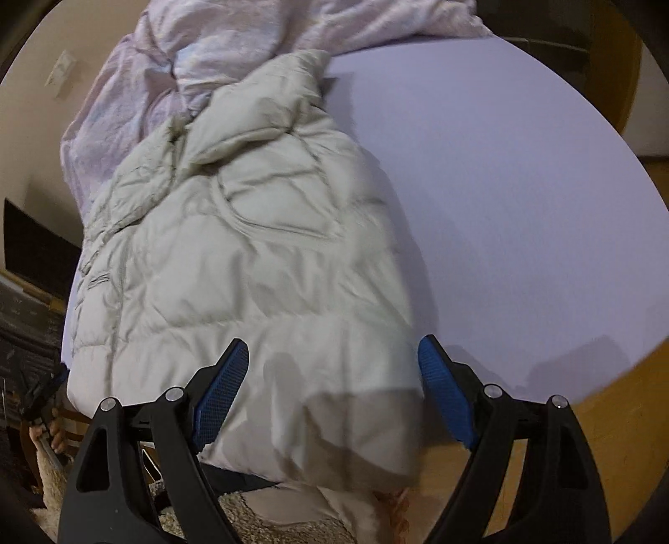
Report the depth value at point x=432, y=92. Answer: From the lens, point x=432, y=92 is about 20.8 cm away.
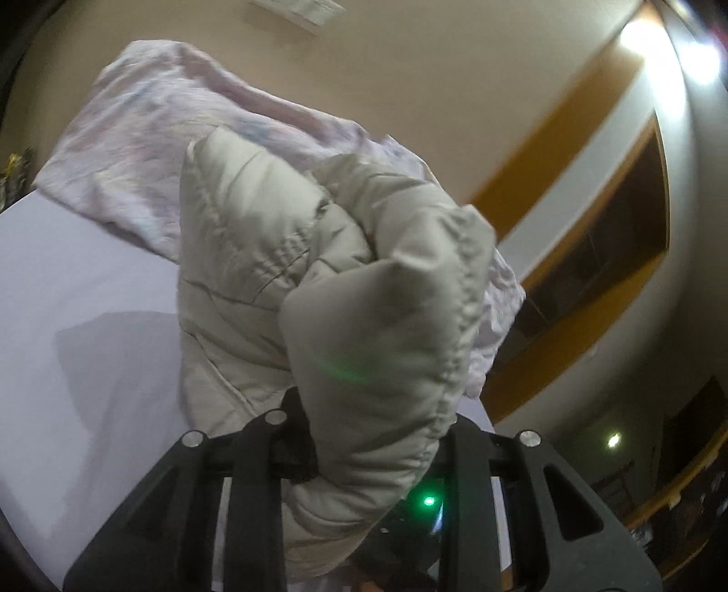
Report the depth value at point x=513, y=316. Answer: From the lens, point x=513, y=316 is about 75.0 cm away.
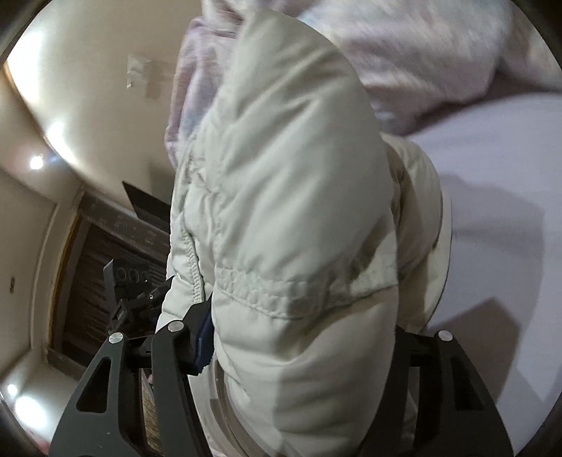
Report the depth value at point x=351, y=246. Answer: From the lens, point x=351, y=246 is about 5.9 cm away.
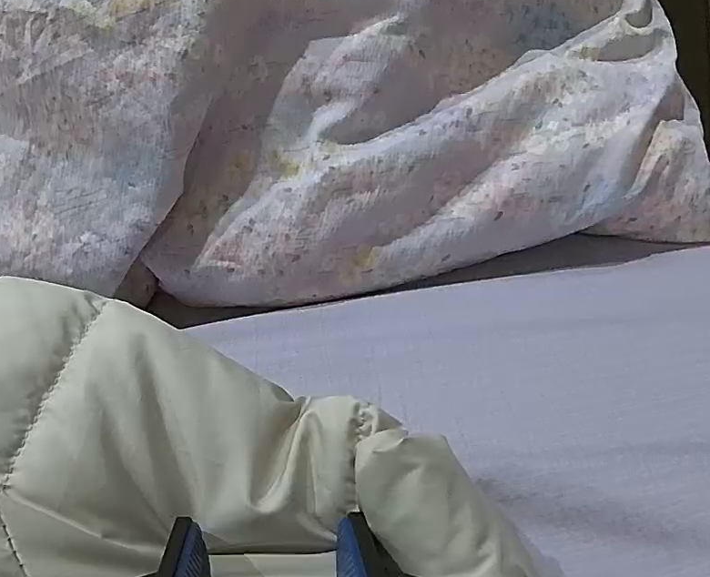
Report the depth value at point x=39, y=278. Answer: From the lens, point x=39, y=278 is about 27.2 cm away.
